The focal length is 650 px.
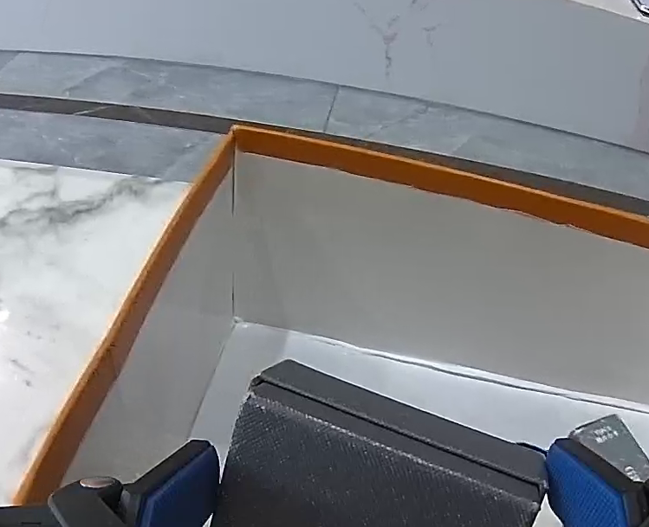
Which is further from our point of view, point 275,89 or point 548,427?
point 275,89

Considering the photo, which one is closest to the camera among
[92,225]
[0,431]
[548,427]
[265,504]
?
[265,504]

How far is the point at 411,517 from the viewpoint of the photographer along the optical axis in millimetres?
120

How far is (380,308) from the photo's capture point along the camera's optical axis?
0.974ft

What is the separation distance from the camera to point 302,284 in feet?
0.974

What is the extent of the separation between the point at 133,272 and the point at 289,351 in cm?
10.3

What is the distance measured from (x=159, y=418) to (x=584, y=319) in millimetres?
186

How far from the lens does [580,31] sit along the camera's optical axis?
1.168m

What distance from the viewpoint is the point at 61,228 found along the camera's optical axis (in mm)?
369

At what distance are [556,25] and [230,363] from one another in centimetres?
113.4

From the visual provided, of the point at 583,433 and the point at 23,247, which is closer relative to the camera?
the point at 583,433

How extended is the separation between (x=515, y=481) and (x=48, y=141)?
120.6cm

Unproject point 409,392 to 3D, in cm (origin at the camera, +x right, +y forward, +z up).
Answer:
(4.0, 30.4, -6.2)

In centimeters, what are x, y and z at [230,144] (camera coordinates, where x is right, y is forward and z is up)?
(-3.7, 24.8, 4.6)

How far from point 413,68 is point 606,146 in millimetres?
456

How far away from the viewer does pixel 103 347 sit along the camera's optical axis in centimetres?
16.8

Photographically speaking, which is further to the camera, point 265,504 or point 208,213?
point 208,213

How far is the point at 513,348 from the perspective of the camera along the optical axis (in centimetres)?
29.5

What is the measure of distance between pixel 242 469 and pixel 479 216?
0.504 feet

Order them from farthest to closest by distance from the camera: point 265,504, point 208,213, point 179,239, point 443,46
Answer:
point 443,46, point 208,213, point 179,239, point 265,504

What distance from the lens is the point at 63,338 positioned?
311mm

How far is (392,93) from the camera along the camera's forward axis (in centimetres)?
134.6

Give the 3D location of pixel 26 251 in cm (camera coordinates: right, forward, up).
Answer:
(-17.6, 35.2, 0.9)
